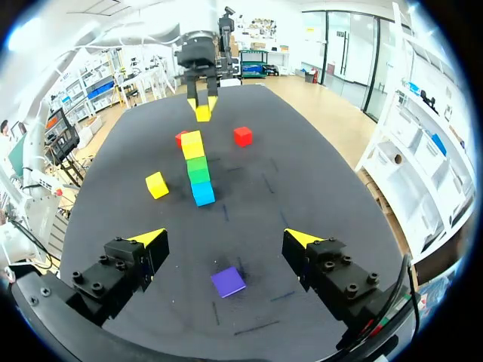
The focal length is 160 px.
The straight-line distance between the blue cube at (x=204, y=194) and the green cube at (x=198, y=173) is 3 cm.
The estimated width of the blue cube at (x=204, y=194) is 3 cm.
The real width of the green cube at (x=198, y=173) is roughly 3 cm.
